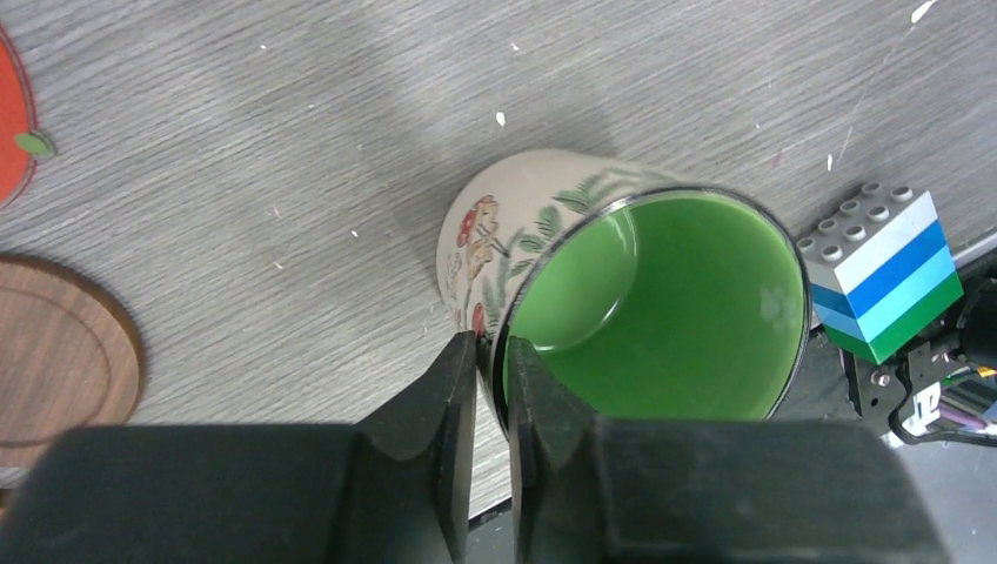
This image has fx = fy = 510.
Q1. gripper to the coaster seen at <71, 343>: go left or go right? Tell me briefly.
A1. That's left.

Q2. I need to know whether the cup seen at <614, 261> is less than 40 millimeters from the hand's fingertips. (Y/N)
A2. N

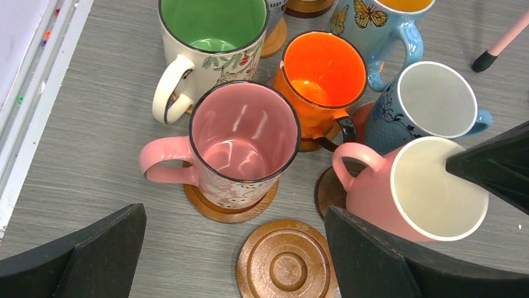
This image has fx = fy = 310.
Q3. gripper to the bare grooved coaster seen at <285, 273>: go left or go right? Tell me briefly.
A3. That's right.

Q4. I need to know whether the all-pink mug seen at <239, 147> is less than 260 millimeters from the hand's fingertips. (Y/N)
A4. Y

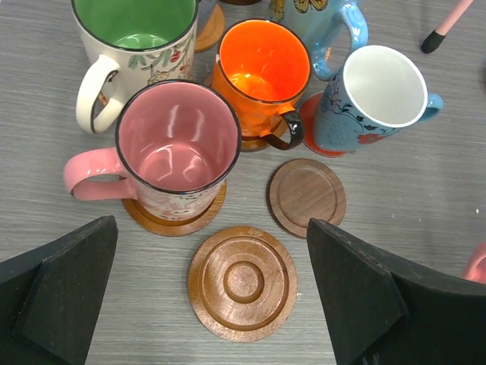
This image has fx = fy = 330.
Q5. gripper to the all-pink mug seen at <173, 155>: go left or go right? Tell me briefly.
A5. That's left.

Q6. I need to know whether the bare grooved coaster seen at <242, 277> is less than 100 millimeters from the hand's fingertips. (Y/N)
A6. N

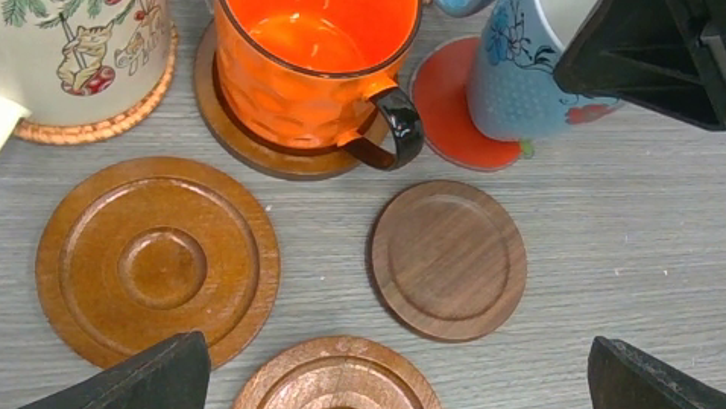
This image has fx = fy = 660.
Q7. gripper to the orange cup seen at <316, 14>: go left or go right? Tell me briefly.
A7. That's left.

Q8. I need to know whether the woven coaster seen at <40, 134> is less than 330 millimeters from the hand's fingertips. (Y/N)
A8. Y

